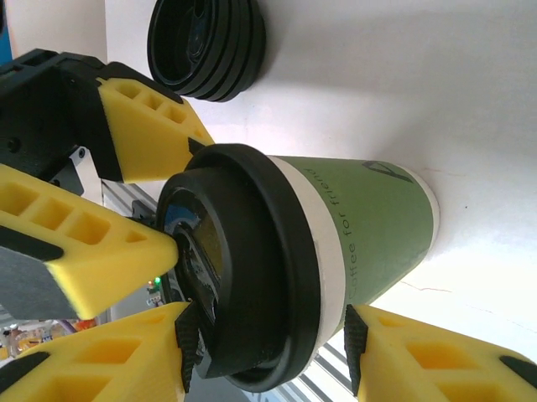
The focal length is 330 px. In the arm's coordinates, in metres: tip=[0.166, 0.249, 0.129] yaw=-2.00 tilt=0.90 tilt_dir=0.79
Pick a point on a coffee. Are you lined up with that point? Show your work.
Coffee: at (361, 226)
Spot straight below the gripper: (271, 318)
Gap right in the image ≈ 0.004 m
Gap up in the image ≈ 0.022 m
Image right, in the arm's axes = (cos(yaw), sin(yaw)) = (cos(-2.00), sin(-2.00)) = (-0.416, -0.909)
Image up, in the arm's axes = (-sin(yaw), cos(yaw)) = (0.909, -0.416)
Move = gap right * image right + gap up * image up = 0.004 * (-0.416, -0.909) + 0.022 * (0.909, -0.416) = (0.018, -0.013) m
Target = tip + move = (0.166, 0.249) + (0.018, -0.013) = (0.184, 0.236) m
Distance to move = sqrt(0.018^2 + (-0.013)^2) = 0.022 m
Lined up (within 0.02 m)? 0.022 >= 0.02, so no
